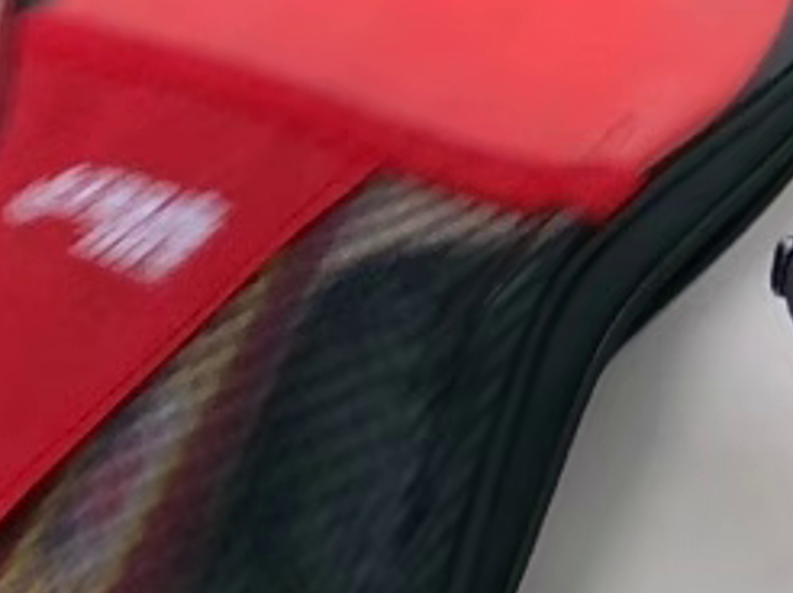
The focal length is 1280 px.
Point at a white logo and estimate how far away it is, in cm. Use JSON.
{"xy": [140, 227], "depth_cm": 22.2}
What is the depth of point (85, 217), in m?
0.225
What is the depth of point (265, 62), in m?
0.242
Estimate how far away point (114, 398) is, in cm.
20.8
